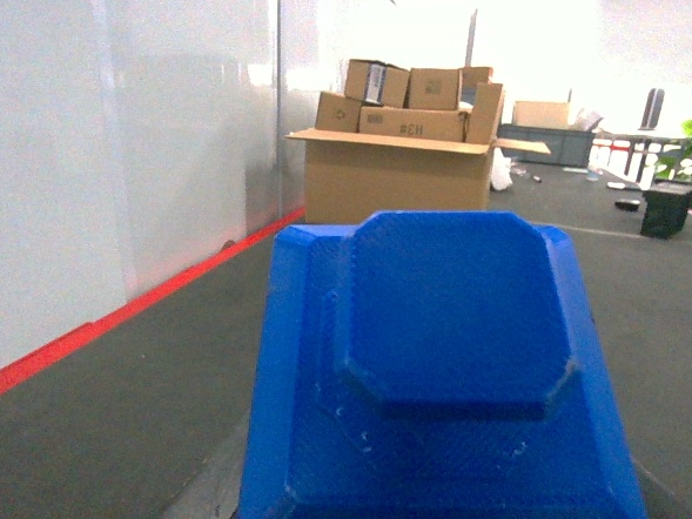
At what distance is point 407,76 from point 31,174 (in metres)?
0.837

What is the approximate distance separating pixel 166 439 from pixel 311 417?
50.0cm

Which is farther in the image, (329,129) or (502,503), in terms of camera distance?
(329,129)

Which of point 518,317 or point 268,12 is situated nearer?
point 518,317

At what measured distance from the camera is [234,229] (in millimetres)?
1126

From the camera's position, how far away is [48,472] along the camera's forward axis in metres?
0.452

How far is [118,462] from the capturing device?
1.529ft

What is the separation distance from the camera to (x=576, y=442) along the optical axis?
0.200 ft

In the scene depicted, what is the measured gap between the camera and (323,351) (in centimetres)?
6.5

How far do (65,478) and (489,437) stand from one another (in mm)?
509

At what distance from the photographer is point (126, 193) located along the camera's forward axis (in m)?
0.795

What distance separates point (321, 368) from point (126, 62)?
2.758 ft

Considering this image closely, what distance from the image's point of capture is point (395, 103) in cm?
117.4

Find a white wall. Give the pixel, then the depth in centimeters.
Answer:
(111, 156), 75.6 centimeters

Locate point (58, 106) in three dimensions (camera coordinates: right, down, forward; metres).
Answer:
(-0.384, -0.205, 0.657)

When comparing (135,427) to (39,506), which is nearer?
(39,506)

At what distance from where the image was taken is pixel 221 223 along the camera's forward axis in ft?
3.503

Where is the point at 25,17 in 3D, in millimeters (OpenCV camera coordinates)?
(-386, -293, 600)
